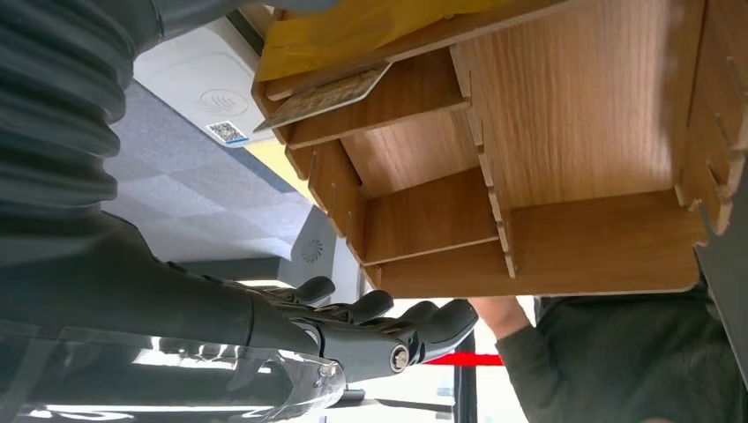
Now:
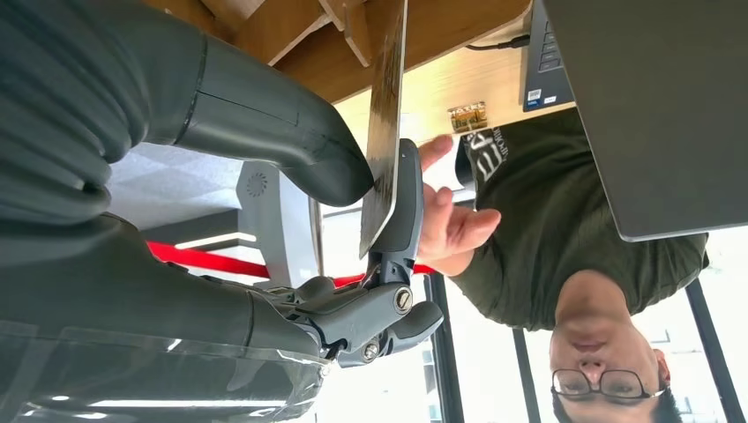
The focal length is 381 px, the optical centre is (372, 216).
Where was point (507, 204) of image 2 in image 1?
[574, 325]
